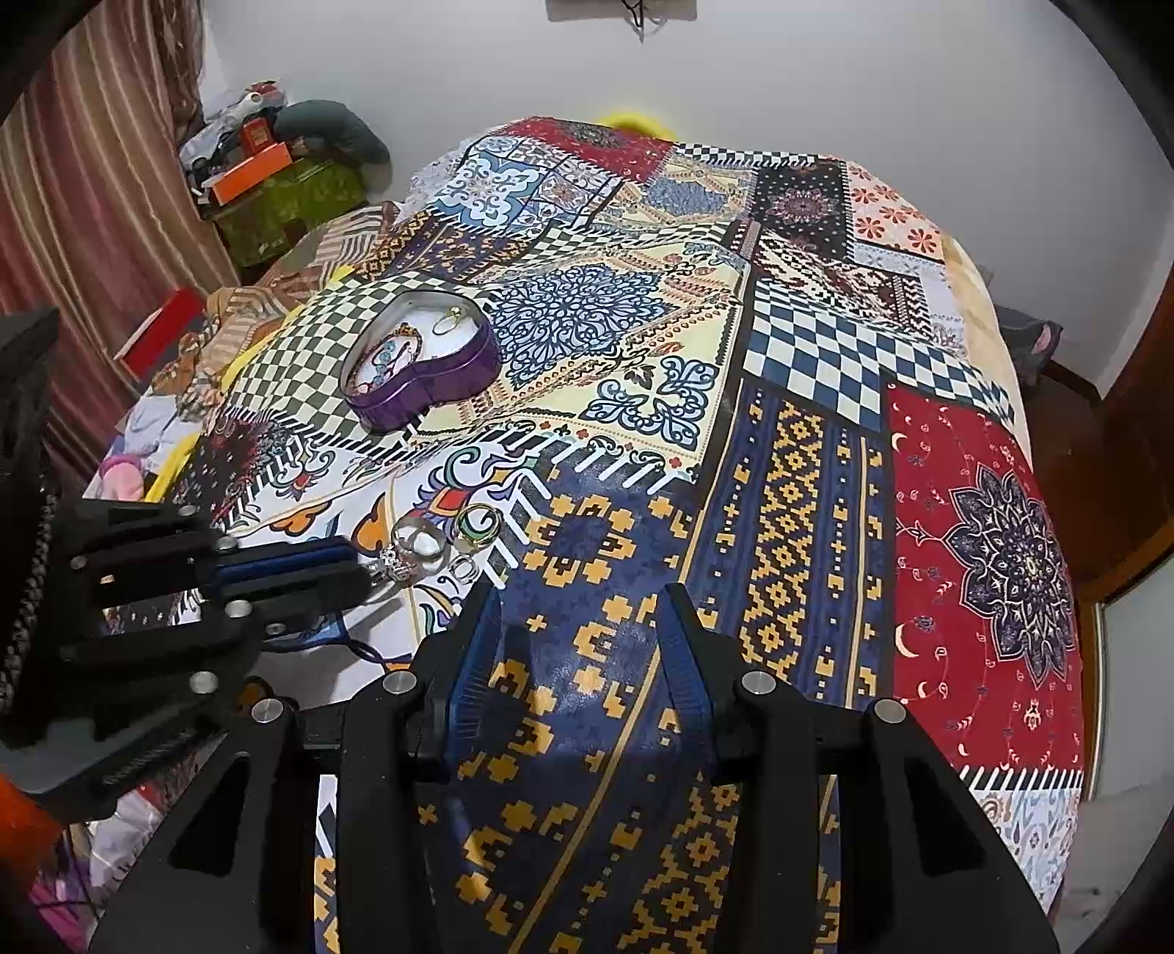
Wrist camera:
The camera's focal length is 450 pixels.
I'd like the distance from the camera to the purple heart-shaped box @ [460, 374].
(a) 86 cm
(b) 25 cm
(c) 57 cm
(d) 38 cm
(b)
